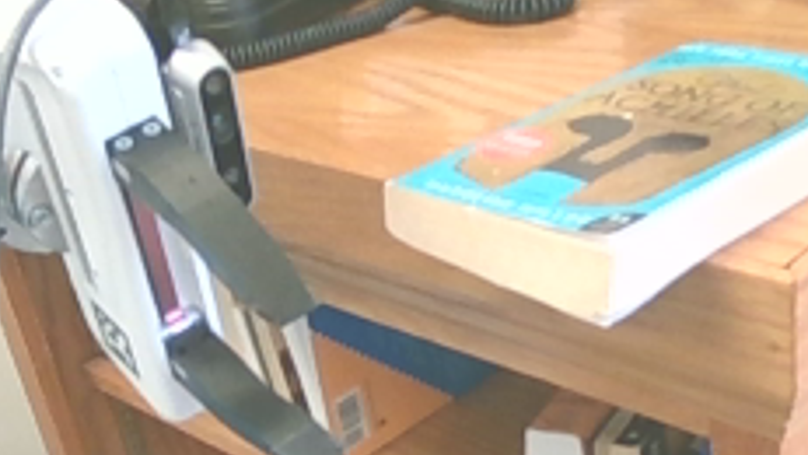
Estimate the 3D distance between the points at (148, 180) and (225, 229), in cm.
3.6
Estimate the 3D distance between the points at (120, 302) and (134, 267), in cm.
3.5
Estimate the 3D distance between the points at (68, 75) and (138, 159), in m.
0.037
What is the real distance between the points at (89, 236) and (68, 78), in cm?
9.4
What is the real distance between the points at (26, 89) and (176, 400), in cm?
15.0
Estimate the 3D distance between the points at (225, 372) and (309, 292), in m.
0.108
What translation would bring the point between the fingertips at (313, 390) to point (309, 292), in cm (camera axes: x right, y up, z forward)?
0.2, 3.3, -3.4
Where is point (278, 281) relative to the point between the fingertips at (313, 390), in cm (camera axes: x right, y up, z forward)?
-0.9, 3.7, -3.2
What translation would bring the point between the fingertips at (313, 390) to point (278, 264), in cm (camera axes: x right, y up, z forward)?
-1.0, 4.3, -2.8
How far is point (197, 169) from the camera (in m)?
0.496
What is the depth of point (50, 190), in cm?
56.9
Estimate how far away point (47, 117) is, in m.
0.516
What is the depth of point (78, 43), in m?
0.478
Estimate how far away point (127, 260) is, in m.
0.541
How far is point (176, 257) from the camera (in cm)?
56.7
